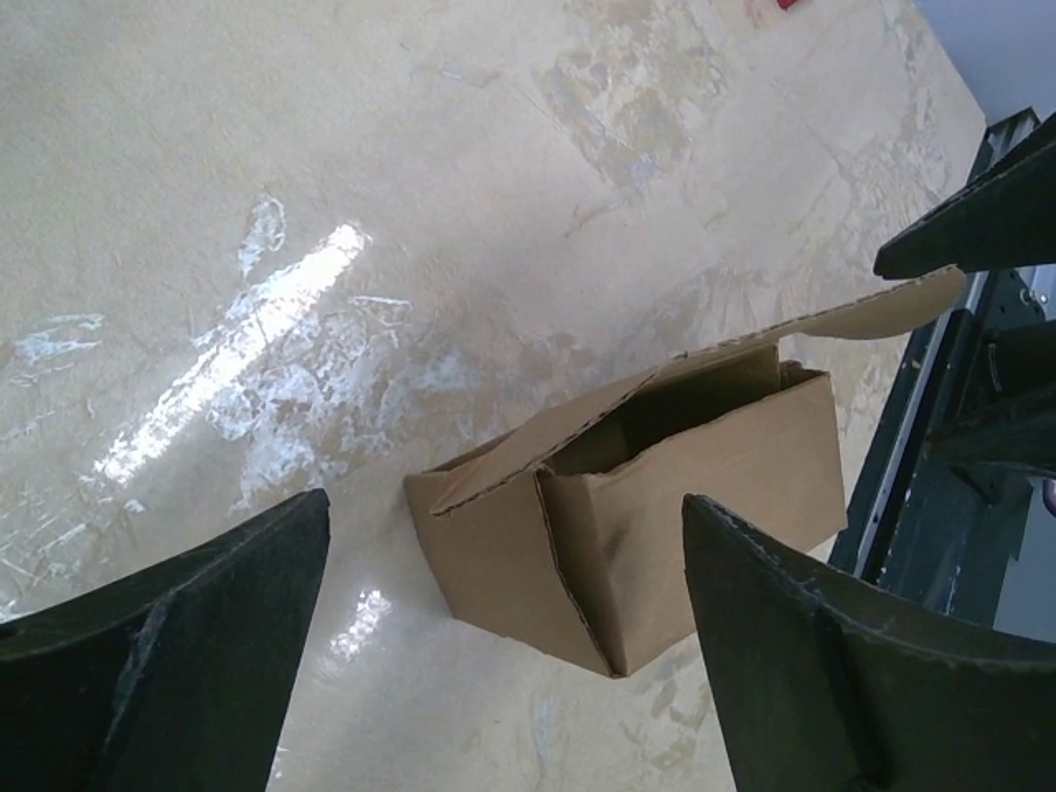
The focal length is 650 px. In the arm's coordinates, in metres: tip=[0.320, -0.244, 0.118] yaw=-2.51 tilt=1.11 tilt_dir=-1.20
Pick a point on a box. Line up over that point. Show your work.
Box: pixel (551, 527)
Where the gripper would land: (378, 517)
Offset right in the picture: about 0.019 m
Offset up in the picture: about -0.004 m
Picture right, in the arm's axes = (cos(yaw), sin(yaw)) = (cos(-2.51), sin(-2.51)) = (-0.807, -0.590)
Picture up, in the arm's axes = (-sin(yaw), cos(yaw)) = (0.590, -0.807)
Move = offset right * picture right + offset up * picture up = 0.019 * (-0.807, -0.590) + (-0.004) * (0.590, -0.807) = (-0.018, -0.008) m
New position = tip + move = (0.320, -0.244) + (-0.018, -0.008) = (0.302, -0.252) m
Distance to move = sqrt((-0.018)^2 + (-0.008)^2) = 0.01970 m
Lined up before the move (within 0.02 m)? 0.01970 < 0.02, so yes
